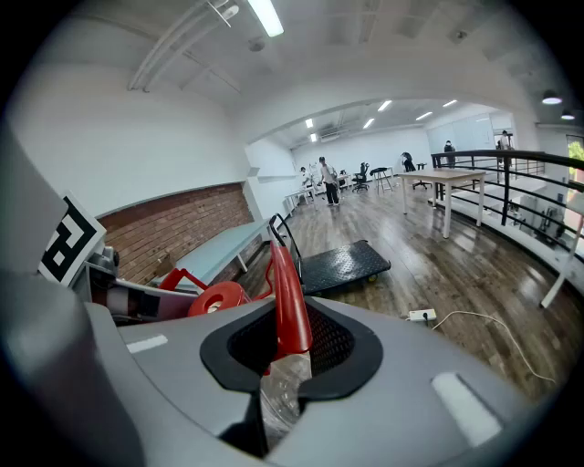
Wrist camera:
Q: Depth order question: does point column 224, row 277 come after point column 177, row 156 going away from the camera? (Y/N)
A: Y
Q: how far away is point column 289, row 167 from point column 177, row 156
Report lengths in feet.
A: roughly 17.2 feet
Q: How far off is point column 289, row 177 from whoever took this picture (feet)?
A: About 19.2 feet from the camera.
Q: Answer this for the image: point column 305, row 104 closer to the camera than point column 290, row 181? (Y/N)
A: Y
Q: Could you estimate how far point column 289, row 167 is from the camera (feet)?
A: Roughly 19.1 feet from the viewpoint.
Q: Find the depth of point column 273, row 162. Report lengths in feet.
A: It's 13.2 feet away.
